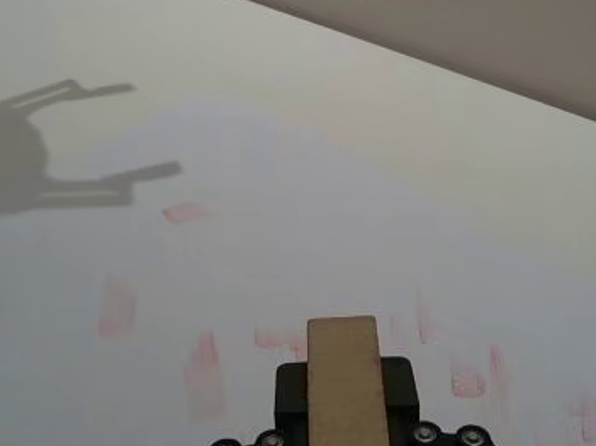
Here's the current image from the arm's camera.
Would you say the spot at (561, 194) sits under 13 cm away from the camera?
nope
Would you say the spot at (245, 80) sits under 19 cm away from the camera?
nope
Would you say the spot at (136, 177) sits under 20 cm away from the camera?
nope
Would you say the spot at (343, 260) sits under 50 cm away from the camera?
yep
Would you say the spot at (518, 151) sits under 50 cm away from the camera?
yep
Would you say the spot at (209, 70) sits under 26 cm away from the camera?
nope
